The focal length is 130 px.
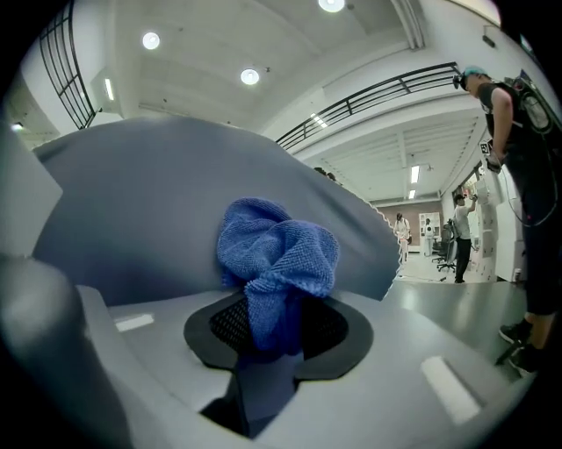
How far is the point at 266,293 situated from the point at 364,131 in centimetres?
270.6

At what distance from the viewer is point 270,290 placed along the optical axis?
7.1 cm

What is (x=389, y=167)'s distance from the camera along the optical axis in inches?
112.84

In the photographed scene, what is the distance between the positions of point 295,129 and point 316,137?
1.286 meters

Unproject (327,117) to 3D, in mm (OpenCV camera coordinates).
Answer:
(1076, -2421, 2553)

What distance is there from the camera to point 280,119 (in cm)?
412.7

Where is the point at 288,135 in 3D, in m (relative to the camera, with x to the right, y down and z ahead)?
(0.212, -2.549, 3.543)

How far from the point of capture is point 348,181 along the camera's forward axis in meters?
4.169

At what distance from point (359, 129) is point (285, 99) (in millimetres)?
3260

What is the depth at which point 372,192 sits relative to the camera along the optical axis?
15.770 feet

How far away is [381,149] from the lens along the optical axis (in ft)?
7.670

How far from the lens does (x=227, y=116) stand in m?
4.719

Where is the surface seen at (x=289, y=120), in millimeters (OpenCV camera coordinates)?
(294, -3696, 4180)

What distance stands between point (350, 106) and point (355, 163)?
1452 mm

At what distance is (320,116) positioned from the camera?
2677mm

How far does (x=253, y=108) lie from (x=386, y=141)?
499.1cm

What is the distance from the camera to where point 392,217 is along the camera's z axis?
5.156 meters
